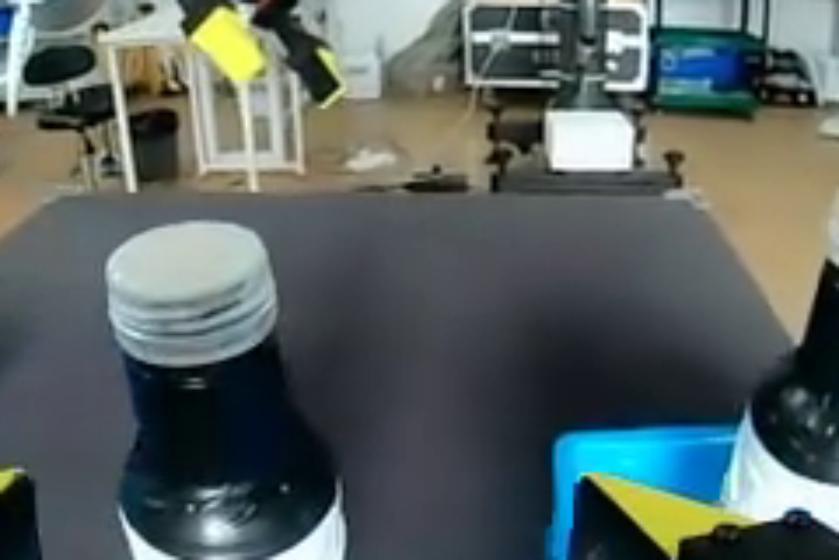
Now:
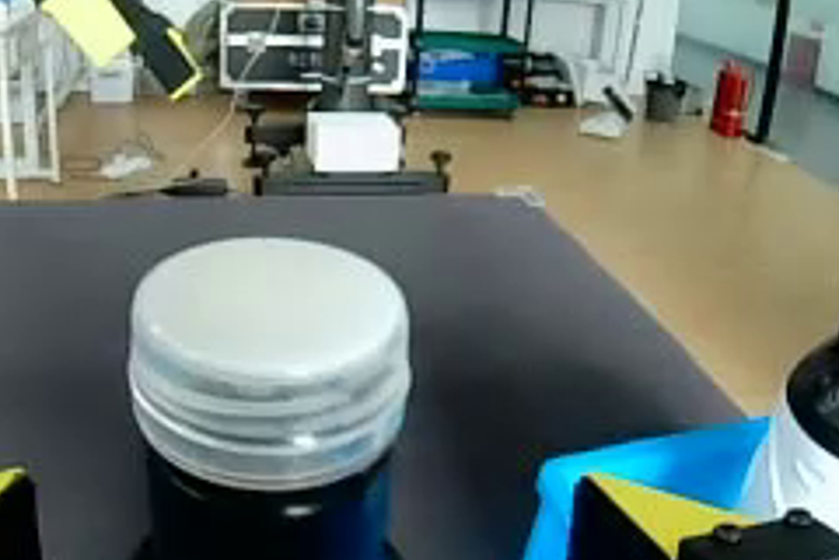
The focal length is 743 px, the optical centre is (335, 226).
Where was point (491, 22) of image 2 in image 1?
[731, 18]
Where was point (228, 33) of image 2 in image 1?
[472, 30]
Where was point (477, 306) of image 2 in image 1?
[610, 301]
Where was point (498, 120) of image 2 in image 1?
[738, 120]
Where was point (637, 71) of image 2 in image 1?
out of view
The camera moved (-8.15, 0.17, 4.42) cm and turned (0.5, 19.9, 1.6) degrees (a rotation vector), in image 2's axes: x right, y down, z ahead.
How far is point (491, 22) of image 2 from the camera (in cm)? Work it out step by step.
Match in image 1: (731, 18)
Lens distortion: too large to triangulate
Depth ≈ 433.0 cm
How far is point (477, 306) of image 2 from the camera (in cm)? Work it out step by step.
Match in image 1: (610, 301)
Lens distortion: too large to triangulate
Depth ≈ 50.7 cm
